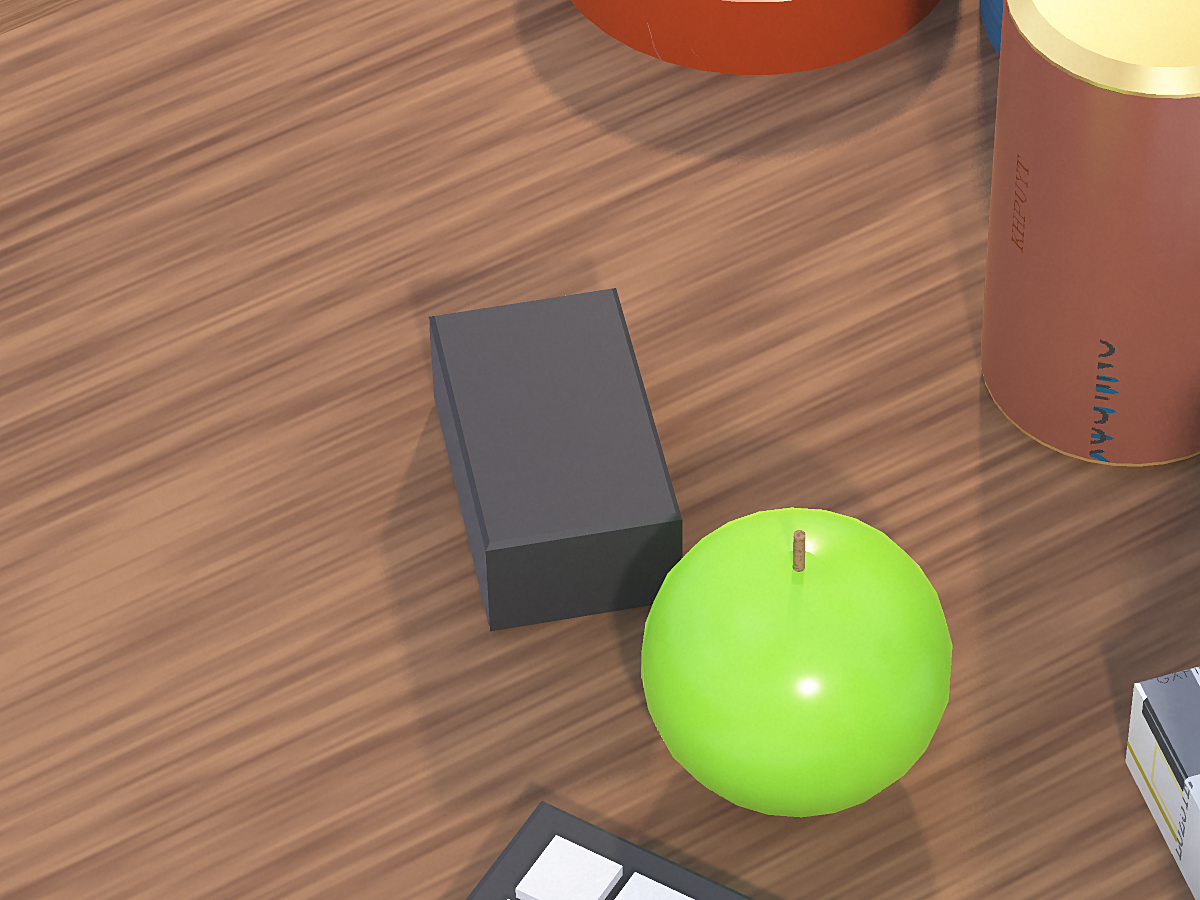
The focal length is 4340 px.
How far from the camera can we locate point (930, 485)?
0.988m

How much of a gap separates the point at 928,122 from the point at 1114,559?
0.148 meters

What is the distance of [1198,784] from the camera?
0.892 meters

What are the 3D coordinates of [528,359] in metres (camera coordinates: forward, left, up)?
(0.976, 0.016, 0.020)

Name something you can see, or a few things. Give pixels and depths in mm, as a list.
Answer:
- block [554, 458]: 956 mm

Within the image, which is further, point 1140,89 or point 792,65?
point 792,65

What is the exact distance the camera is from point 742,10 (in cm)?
106.7

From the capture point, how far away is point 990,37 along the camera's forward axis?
1.088 m

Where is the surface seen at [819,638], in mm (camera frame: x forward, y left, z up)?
(883, -45, -38)

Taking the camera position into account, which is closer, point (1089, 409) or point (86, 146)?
point (1089, 409)

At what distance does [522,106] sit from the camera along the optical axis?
107.6 centimetres

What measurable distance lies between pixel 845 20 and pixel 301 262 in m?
0.150

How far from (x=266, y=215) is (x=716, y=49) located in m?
0.120

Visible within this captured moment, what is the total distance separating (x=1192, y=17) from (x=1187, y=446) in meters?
0.115

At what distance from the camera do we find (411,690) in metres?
0.949

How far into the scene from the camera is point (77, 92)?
1.083m

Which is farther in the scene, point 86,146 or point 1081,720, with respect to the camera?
point 86,146

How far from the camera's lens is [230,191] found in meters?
1.057
